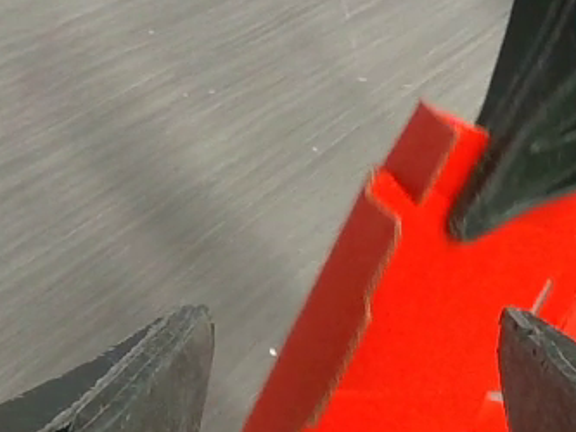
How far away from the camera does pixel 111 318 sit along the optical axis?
1.420 feet

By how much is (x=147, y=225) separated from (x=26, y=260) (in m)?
0.078

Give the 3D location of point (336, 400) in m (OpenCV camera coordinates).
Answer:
(0.016, 0.060, 0.219)

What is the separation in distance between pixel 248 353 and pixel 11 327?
14.3cm

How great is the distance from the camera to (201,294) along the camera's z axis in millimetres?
462

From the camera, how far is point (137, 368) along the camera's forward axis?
0.107 meters

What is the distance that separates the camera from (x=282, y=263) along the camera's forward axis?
495mm

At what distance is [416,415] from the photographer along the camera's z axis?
24.6cm

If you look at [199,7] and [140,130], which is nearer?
[140,130]

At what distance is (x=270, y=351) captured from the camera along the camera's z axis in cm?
46.3

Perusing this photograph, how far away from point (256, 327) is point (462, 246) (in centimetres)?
26.3

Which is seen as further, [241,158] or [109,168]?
[241,158]

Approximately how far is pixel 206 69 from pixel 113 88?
0.076m

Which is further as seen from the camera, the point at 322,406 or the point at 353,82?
the point at 353,82

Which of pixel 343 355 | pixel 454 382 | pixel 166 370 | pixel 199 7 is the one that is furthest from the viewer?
pixel 199 7

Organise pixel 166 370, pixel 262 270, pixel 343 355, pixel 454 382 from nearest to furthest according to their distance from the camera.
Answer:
pixel 166 370
pixel 343 355
pixel 454 382
pixel 262 270

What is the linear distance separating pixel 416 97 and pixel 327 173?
136 mm

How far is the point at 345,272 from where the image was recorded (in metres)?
0.189

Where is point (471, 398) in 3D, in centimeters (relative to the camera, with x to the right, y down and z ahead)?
(7.3, 7.2, 26.1)

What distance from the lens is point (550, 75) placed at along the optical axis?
0.191 meters

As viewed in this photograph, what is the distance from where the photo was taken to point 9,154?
1.485ft

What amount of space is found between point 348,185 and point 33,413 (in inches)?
18.41

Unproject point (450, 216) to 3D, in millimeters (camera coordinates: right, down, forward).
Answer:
(52, 0, 214)
